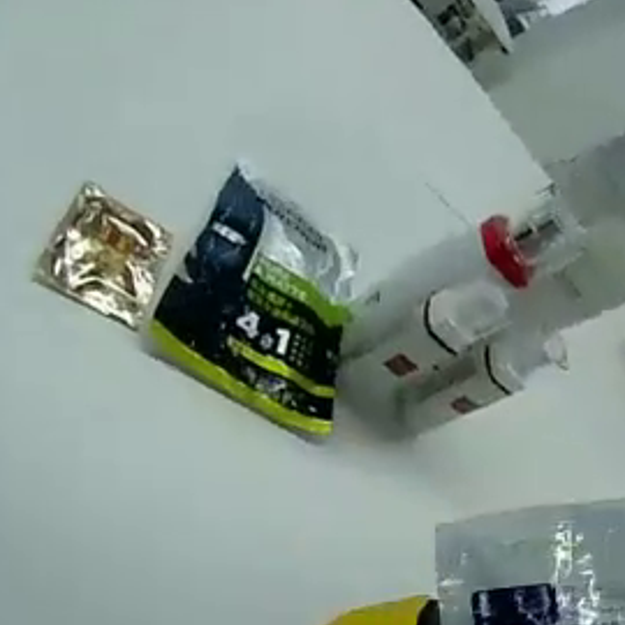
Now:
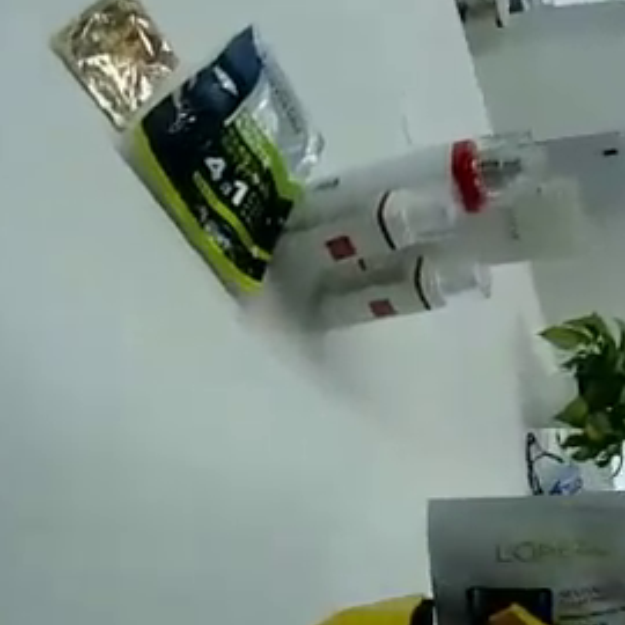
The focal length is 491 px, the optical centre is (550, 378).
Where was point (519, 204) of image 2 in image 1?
[568, 268]
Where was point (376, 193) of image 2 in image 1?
[419, 301]
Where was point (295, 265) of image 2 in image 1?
[361, 389]
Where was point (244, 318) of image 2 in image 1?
[325, 455]
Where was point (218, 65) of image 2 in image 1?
[217, 222]
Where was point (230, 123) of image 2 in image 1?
[249, 275]
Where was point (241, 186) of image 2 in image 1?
[283, 332]
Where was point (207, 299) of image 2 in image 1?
[282, 456]
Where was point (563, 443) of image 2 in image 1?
out of view
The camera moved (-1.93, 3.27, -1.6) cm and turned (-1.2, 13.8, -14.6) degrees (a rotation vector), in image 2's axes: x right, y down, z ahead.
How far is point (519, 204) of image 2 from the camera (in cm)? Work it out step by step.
In image 1: (568, 268)
Lens distortion: too large to triangulate
Depth by eye ≈ 29.4 cm
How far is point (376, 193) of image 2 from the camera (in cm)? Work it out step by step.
In image 1: (419, 301)
Lens distortion: too large to triangulate
Depth by eye ≈ 25.1 cm
